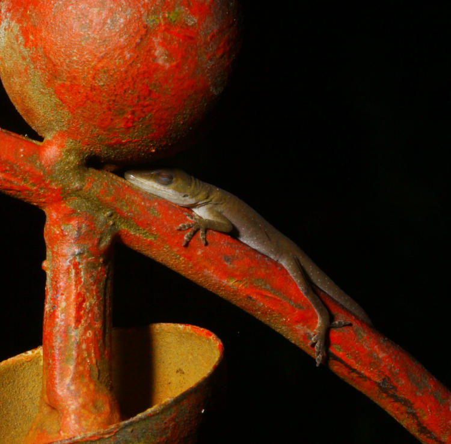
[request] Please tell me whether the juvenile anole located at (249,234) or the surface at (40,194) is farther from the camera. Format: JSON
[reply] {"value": "juvenile anole located at (249,234)"}
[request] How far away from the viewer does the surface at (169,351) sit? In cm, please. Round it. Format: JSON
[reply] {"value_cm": 17}
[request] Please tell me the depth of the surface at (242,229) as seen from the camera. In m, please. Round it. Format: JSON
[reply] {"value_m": 0.19}
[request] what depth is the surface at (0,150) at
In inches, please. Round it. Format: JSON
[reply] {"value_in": 5}
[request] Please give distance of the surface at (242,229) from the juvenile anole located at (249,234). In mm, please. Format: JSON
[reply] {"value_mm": 2}
